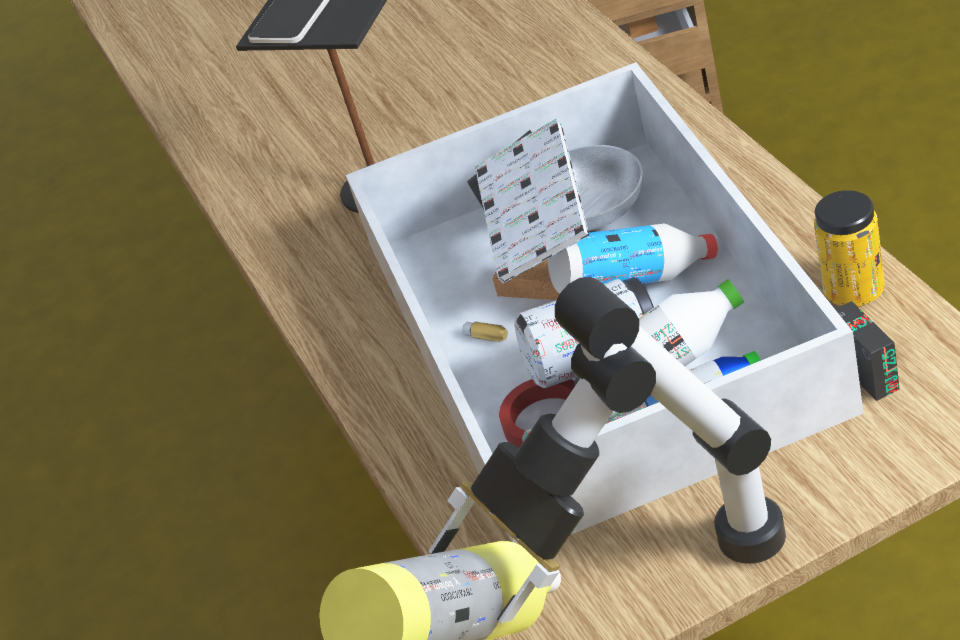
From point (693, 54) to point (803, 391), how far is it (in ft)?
4.20

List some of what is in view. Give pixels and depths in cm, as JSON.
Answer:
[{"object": "book", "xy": [531, 201], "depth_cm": 208.4}, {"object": "box", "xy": [872, 353], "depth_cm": 186.0}]

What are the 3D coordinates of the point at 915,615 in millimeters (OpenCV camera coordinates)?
(611, 415, 2490)

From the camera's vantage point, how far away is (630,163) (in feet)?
7.40

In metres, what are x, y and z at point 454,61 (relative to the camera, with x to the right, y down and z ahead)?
(-0.037, -0.380, 2.606)

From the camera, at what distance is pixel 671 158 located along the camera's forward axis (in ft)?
7.35

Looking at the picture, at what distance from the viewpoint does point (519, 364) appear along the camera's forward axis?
81.77 inches

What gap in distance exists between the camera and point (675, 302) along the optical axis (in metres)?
1.84

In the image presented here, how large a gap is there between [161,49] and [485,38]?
1.822ft

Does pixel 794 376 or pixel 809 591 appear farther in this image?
pixel 809 591

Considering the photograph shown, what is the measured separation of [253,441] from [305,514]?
223mm

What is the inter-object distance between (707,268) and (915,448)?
38.8cm

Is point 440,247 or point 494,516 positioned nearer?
point 494,516

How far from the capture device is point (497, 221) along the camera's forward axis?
6.899ft

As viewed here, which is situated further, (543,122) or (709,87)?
(709,87)

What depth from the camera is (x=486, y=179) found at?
84.44 inches

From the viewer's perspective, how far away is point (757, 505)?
1.75 m

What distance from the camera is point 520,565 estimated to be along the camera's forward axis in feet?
5.41
